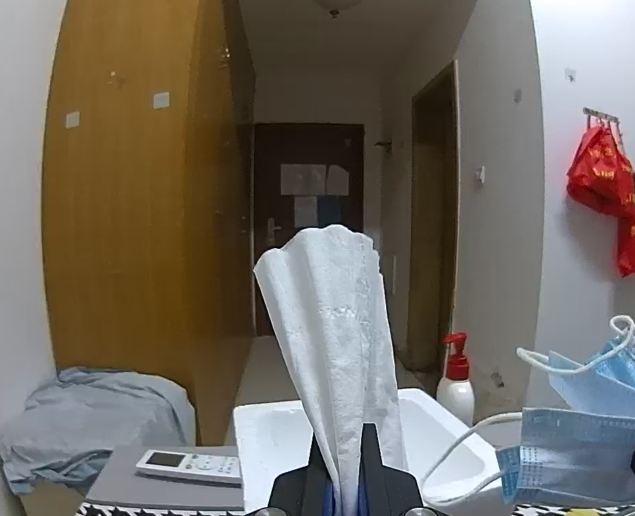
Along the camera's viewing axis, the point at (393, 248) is 3.42 metres out.
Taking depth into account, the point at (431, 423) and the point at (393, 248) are 3.16 metres apart.
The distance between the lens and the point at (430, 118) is 2.65 metres.
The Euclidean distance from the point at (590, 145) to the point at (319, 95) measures 2.96 metres.
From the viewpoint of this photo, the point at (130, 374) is 1.34 metres away.
